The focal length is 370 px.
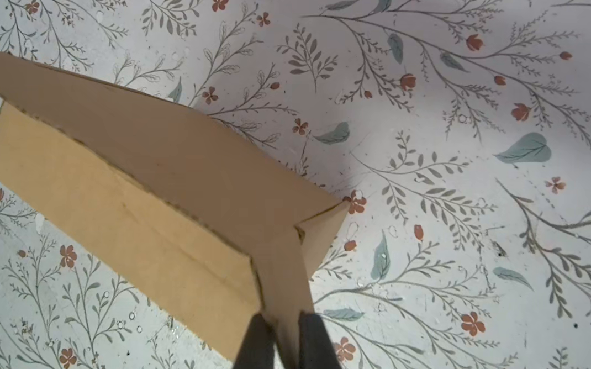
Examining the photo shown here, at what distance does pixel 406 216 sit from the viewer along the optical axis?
277mm

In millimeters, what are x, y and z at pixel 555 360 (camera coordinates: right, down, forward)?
(165, 102, 258)

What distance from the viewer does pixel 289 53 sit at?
296 millimetres

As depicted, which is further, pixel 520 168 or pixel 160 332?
pixel 160 332

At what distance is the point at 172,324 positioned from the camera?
1.034ft

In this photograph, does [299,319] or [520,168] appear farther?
[520,168]

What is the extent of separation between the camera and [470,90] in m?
0.27

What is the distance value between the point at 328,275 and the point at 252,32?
0.19 metres

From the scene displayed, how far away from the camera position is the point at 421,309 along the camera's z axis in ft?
0.90

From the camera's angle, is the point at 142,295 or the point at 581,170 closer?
the point at 581,170

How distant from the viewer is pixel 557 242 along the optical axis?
257mm

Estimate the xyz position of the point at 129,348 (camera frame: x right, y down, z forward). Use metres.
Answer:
(-0.137, 0.123, 0.324)

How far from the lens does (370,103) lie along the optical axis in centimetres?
28.3

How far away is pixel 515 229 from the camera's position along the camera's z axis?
26.2cm

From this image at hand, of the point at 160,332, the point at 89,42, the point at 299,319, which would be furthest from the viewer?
the point at 89,42

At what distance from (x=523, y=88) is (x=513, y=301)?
13.6cm

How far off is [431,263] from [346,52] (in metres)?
0.16

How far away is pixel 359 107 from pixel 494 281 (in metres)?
0.14

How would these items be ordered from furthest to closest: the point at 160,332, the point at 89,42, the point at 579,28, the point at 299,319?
the point at 89,42, the point at 160,332, the point at 579,28, the point at 299,319

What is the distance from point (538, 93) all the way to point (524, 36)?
40 millimetres

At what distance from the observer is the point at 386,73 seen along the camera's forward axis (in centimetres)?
28.0

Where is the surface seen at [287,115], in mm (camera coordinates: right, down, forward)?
(-7, -53, 297)

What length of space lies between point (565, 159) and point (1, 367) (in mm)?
485
